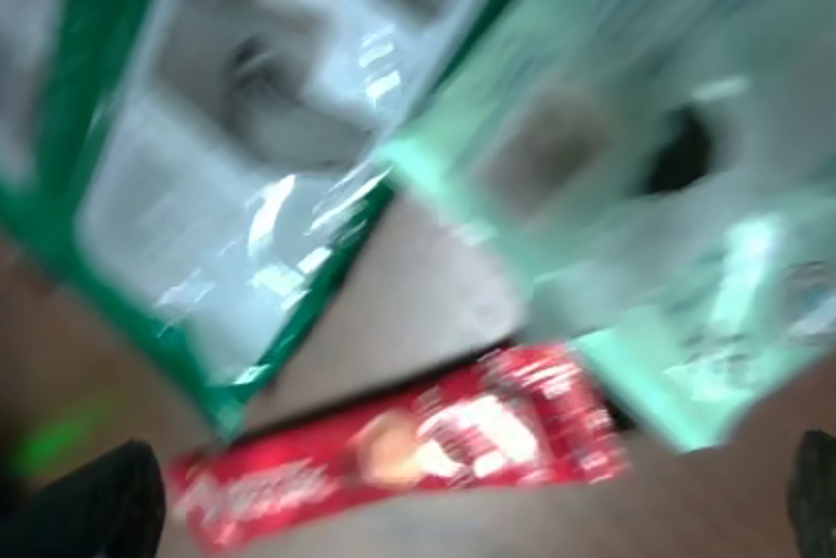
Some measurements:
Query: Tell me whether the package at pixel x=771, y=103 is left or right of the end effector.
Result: right
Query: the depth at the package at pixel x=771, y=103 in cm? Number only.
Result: 9
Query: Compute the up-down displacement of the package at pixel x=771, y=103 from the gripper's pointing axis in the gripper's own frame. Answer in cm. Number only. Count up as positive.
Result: 5
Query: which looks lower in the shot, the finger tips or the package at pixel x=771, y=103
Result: the finger tips
